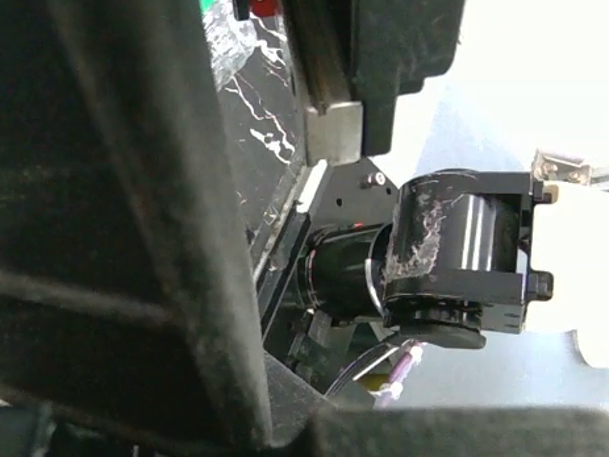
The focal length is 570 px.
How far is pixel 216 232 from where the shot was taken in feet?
0.14

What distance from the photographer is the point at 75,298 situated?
0.04 m

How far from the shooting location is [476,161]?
1.828 ft

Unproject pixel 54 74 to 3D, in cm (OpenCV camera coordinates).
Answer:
(-1.7, -1.0, 3.6)

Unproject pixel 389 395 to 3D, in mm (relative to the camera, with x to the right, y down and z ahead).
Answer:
(62, 124, 437)

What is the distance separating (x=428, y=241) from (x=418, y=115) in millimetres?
219

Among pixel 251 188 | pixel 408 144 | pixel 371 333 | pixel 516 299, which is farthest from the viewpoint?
pixel 408 144

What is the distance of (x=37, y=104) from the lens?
0.04m

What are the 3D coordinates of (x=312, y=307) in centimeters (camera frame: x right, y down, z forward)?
(0.4, 5.3, 38.9)

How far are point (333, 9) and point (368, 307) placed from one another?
1.055 ft

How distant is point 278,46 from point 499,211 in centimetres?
19.4

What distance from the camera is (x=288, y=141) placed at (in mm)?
401

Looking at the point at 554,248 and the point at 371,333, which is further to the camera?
the point at 371,333

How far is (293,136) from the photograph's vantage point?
1.331ft

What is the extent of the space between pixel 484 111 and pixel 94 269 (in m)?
0.58

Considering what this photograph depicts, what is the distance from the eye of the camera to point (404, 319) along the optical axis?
339 millimetres

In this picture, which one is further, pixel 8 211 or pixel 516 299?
pixel 516 299

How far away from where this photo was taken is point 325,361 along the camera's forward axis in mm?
386

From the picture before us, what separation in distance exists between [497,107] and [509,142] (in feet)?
0.12

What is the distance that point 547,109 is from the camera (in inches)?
23.73

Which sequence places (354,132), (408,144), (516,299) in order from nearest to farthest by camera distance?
(354,132) → (516,299) → (408,144)

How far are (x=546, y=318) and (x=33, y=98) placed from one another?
29.7cm

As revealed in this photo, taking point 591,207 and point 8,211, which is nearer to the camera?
point 8,211
